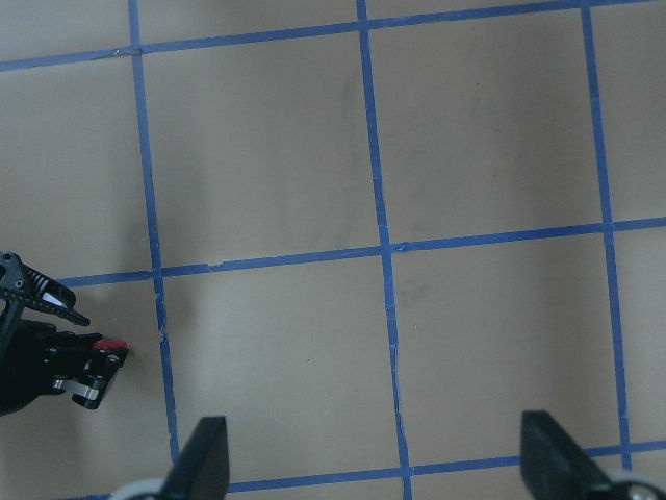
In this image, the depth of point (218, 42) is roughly 505mm.
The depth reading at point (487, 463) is 509mm.
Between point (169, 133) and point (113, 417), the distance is 304mm.
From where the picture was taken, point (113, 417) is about 510mm away.
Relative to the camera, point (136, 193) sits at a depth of 507mm.
